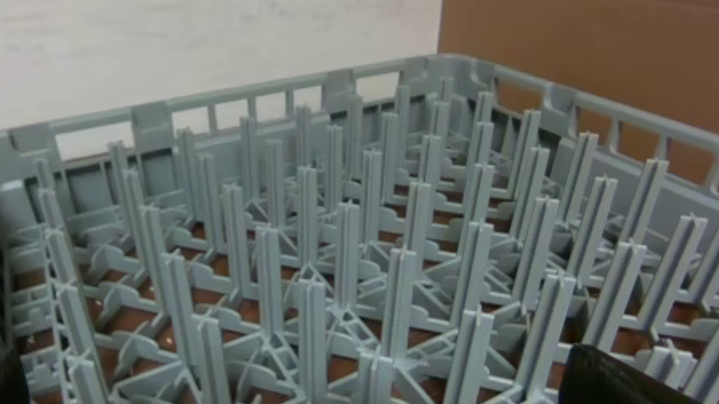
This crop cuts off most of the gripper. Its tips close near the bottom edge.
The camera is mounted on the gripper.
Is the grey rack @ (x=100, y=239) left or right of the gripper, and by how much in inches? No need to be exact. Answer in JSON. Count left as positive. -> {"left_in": 6}
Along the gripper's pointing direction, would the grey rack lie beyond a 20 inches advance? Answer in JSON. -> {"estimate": false}
